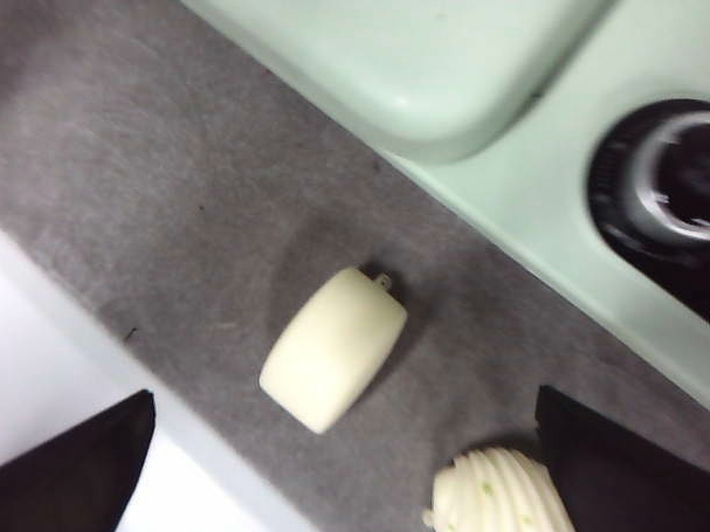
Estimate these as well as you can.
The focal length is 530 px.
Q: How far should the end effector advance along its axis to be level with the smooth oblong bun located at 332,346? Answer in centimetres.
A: 6.6cm.
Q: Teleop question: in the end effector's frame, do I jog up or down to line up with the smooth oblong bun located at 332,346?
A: Down.
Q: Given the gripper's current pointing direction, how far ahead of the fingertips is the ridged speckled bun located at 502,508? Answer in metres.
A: 0.043m.
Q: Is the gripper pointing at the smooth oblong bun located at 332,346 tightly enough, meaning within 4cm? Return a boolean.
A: True
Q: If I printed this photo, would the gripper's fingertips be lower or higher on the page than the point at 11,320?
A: Lower.
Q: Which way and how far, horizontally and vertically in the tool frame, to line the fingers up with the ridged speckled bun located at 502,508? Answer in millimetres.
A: Right by 55mm and down by 73mm.
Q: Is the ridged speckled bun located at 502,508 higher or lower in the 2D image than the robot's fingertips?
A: Lower.
